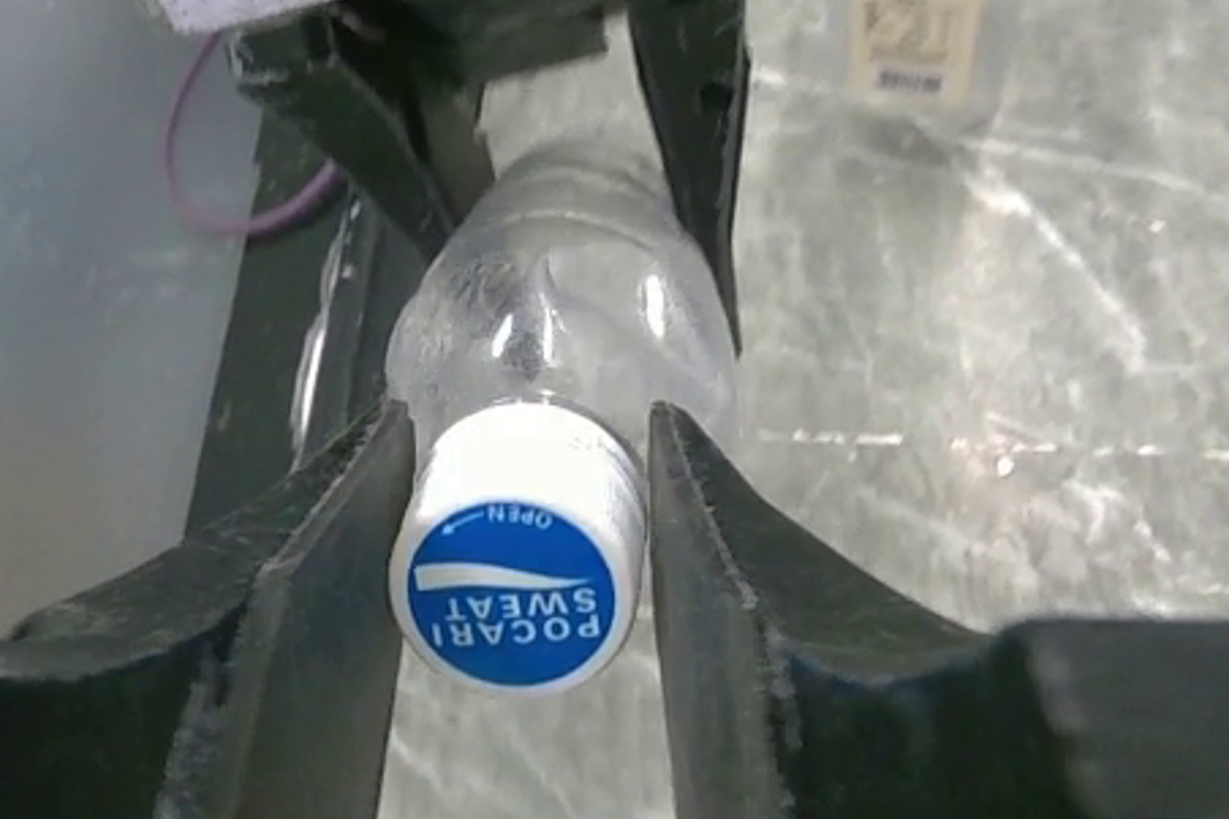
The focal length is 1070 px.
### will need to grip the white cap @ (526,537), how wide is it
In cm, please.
Side to side, the width of the white cap @ (526,537) is about 3 centimeters.

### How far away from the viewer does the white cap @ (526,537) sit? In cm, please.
Looking through the camera, the white cap @ (526,537) is about 12 centimeters away.

